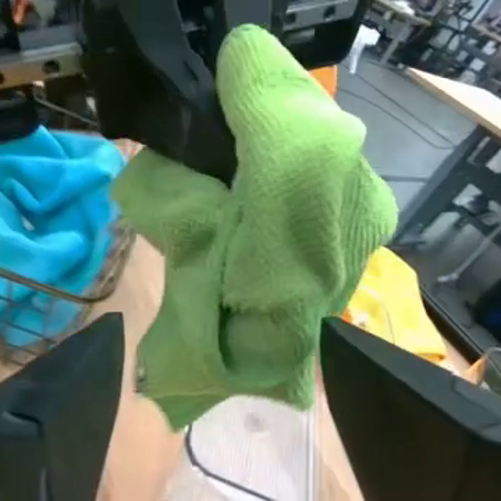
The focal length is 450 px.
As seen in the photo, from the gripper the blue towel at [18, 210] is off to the left.
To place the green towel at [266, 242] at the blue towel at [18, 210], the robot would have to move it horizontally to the left in the image.
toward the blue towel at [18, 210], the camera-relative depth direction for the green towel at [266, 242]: farther
